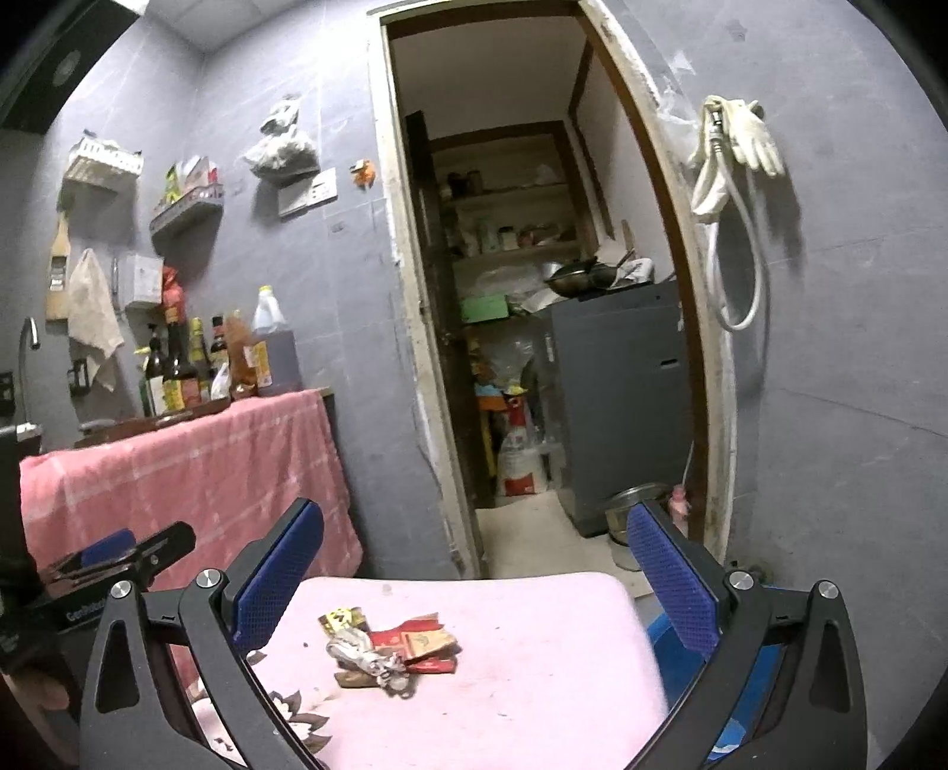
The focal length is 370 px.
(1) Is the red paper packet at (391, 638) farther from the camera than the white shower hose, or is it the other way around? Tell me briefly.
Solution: That's the white shower hose.
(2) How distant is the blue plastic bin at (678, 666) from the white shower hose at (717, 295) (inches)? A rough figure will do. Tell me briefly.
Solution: Around 27 in.
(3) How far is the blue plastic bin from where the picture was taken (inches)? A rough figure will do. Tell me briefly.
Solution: It's roughly 13 in from the lens.
